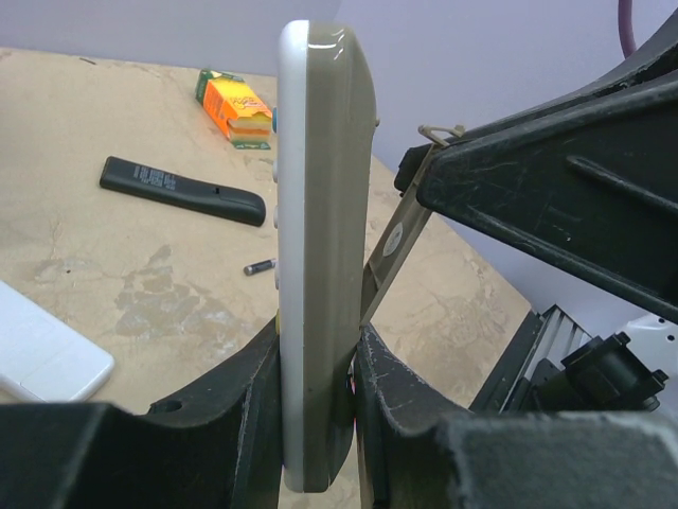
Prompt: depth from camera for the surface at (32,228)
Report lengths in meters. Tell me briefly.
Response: Seen from the camera, the surface at (32,228) lies at a depth of 0.361 m.

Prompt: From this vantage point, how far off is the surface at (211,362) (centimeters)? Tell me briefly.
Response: The surface at (211,362) has a depth from the camera of 36.0 cm.

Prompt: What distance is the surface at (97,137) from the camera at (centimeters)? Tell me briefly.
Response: The z-distance from the camera to the surface at (97,137) is 48.4 cm.

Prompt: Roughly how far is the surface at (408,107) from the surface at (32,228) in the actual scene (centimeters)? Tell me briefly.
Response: Going straight from the surface at (408,107) to the surface at (32,228) covers 67.8 cm.

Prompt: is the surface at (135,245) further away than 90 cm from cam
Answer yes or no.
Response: no

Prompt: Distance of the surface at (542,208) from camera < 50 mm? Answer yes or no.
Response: no

